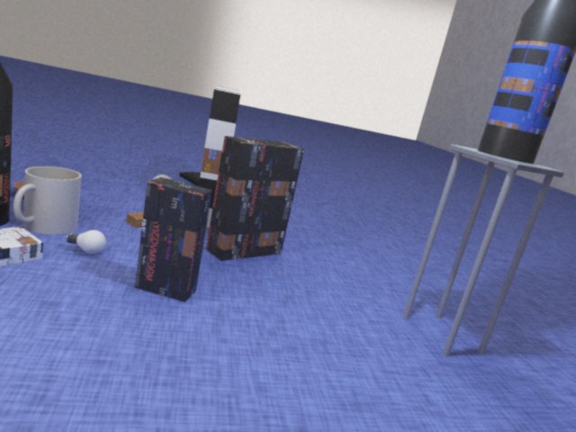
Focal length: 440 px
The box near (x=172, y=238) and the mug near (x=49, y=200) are 27.6 centimeters apart.
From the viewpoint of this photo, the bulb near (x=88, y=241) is 69.1 centimeters away.
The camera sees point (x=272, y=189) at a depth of 80.8 centimeters.
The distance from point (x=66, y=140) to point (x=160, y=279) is 104.8 centimeters.
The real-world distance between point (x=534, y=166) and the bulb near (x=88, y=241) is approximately 65.4 centimeters.
